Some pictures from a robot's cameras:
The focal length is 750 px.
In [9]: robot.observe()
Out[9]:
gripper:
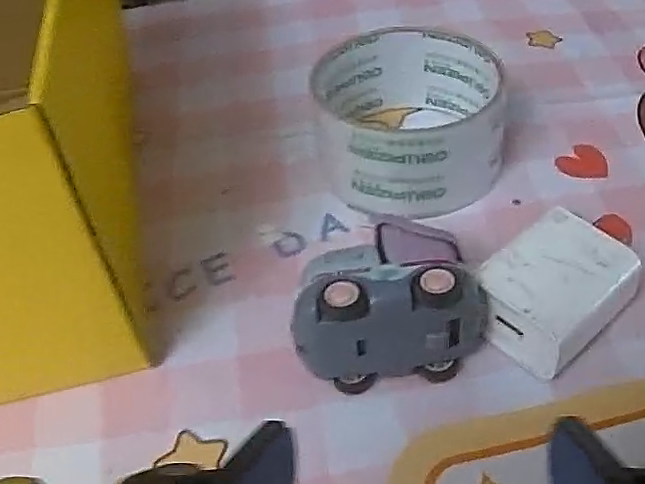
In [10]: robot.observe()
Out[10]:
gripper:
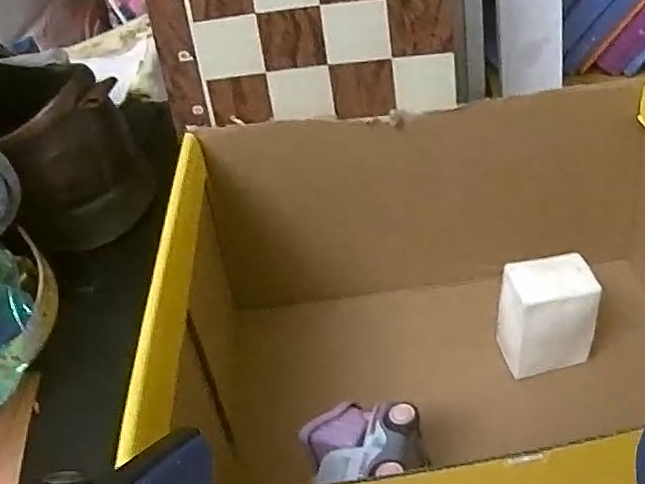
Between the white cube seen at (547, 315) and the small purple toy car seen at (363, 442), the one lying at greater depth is the white cube.
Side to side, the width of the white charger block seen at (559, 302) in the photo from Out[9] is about 5.7 centimetres.
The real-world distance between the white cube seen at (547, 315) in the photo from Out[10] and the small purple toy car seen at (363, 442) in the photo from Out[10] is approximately 10.7 centimetres.
